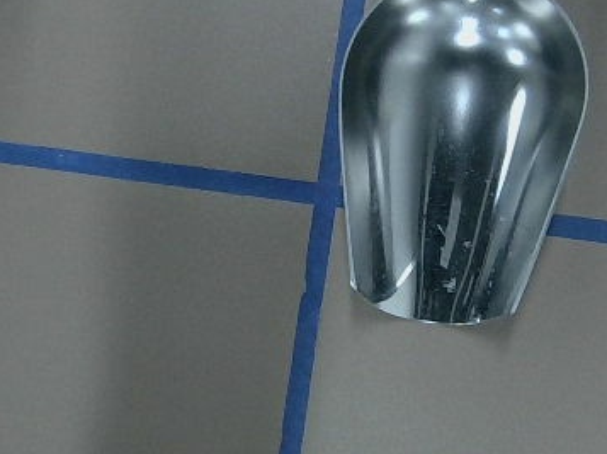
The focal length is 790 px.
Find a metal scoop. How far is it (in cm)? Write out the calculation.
Position in the image: (459, 167)
Endpoints: (346, 63), (585, 63)
Span in the image = 585 - 346 = 239 px
Physical span: about 9.5 cm
Distance from the camera = focal length * physical span / span in the image = 790 * 9.5 / 239 = 31.4 cm
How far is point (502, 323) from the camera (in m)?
0.346
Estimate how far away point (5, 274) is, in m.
0.362
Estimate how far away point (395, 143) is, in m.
0.320
